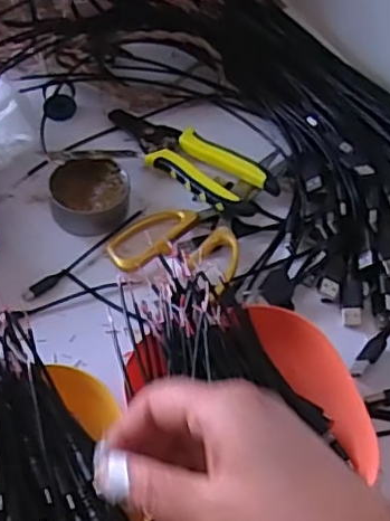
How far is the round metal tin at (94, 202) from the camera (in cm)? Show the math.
Edge pixels: (49, 197), (130, 197)
Actual size ≈ 6.4 cm
Size in the image = 130 − 49 = 81 px
Focal length ≈ 670 px
Depth = focal length × actual size / size in the image = 670 × 6.4 / 81 = 52.9 cm
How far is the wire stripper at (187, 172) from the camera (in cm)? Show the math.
Edge pixels: (111, 110), (274, 196)
Actual size ≈ 15.5 cm
Size in the image = √((274 − 111)² + (196 − 110)²) = 184 px
Depth = focal length × actual size / size in the image = 670 × 15.5 / 184 = 56.4 cm
